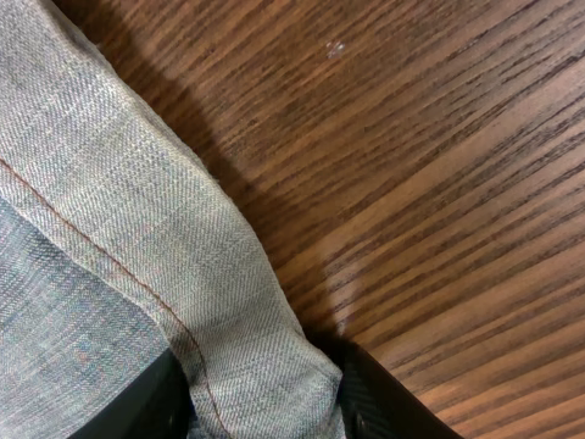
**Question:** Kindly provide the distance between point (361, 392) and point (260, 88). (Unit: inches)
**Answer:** about 2.3 inches

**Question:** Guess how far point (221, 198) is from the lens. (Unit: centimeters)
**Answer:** about 7.3 centimeters

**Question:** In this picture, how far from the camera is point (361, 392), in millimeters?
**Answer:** about 77 millimeters

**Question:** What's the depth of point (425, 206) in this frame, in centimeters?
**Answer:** about 7.7 centimeters

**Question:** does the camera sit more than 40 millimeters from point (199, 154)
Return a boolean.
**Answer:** true

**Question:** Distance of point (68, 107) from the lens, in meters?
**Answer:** about 0.065 meters

